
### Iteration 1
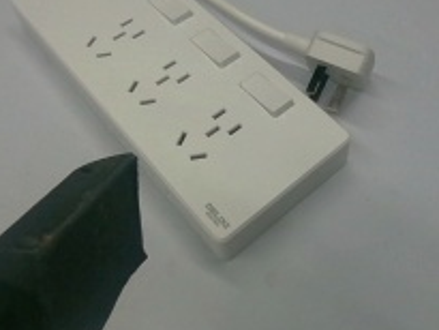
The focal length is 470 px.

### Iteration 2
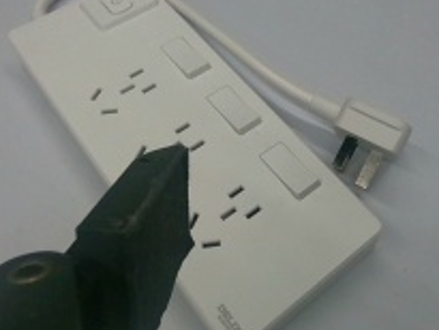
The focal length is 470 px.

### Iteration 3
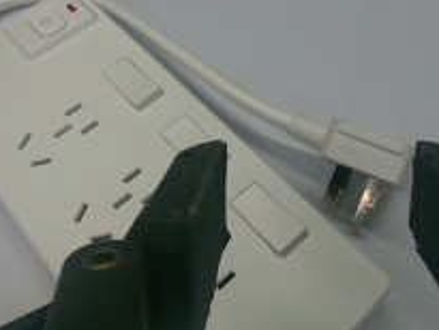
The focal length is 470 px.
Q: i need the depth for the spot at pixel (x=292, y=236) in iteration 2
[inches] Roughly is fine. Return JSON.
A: {"estimate_in": 8}
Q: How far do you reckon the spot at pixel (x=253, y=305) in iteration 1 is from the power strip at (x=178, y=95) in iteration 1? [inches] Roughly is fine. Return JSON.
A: {"estimate_in": 4}
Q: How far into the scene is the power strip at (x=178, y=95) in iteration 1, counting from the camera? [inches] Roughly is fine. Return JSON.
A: {"estimate_in": 10}
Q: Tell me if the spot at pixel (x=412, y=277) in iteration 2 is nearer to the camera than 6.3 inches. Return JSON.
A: {"estimate": false}
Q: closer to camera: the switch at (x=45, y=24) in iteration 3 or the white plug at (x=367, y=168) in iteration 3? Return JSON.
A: {"estimate": "white plug"}
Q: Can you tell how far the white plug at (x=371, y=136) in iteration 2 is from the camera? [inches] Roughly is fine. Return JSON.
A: {"estimate_in": 8}
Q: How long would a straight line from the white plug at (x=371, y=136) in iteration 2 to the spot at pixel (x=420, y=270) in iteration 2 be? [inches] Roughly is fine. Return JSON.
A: {"estimate_in": 3}
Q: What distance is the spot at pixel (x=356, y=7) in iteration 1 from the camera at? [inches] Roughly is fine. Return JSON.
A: {"estimate_in": 12}
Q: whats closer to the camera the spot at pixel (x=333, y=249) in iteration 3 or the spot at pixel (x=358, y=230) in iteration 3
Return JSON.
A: {"estimate": "spot at pixel (x=333, y=249) in iteration 3"}
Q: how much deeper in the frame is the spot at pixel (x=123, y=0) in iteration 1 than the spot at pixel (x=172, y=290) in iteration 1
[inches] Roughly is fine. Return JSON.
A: {"estimate_in": 3}
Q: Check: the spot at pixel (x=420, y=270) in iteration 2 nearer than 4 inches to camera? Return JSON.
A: {"estimate": false}
